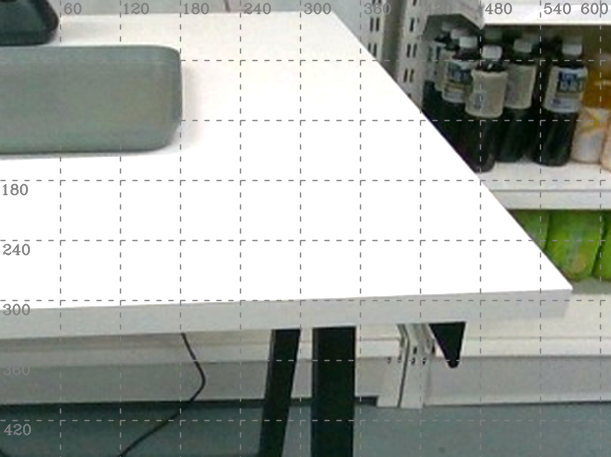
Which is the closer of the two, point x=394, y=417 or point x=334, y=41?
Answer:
point x=334, y=41
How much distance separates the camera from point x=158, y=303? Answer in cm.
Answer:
about 41.3 cm
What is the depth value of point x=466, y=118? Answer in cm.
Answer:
about 136.7 cm
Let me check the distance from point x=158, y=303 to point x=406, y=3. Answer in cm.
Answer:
about 123.2 cm
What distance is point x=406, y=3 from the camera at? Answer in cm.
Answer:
about 152.0 cm
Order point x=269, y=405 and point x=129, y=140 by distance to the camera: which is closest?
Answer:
point x=129, y=140
